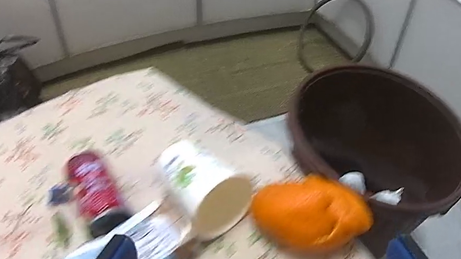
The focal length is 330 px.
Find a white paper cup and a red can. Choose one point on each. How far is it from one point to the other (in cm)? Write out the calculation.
White paper cup: at (211, 191), depth ~ 26.4 cm
Red can: at (102, 208), depth ~ 26.4 cm
Gap in the image plane ~ 10.2 cm
Depth gap = 26.4 - 26.4 = 0.0 cm
Straight-line distance = sqrt(gap in the image plane**2 + depth gap**2) = sqrt(10.2**2 + 0.0**2) = 10.2 cm
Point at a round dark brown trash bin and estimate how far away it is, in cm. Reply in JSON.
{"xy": [367, 119], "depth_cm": 53.1}
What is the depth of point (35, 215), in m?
0.295
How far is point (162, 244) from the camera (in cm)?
26.3
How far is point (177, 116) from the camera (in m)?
0.412
